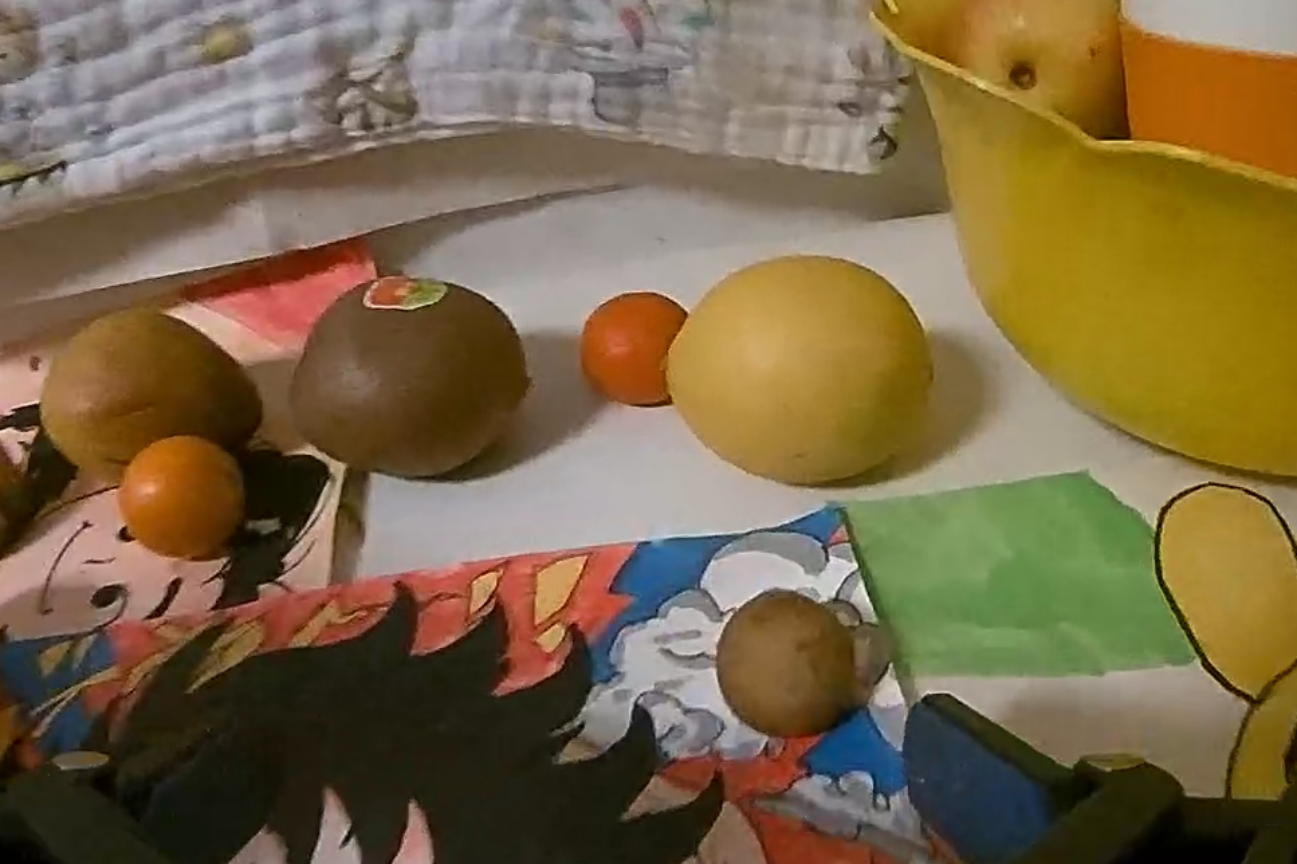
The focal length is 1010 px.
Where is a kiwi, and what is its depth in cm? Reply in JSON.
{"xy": [411, 372], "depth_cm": 25.6}
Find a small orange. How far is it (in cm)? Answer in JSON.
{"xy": [627, 336], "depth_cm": 27.8}
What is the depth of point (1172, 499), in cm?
21.8
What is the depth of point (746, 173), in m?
0.336
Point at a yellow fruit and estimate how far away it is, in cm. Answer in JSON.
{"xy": [798, 372], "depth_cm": 22.4}
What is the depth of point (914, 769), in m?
0.129
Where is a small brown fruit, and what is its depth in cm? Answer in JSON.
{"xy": [790, 663], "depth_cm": 18.1}
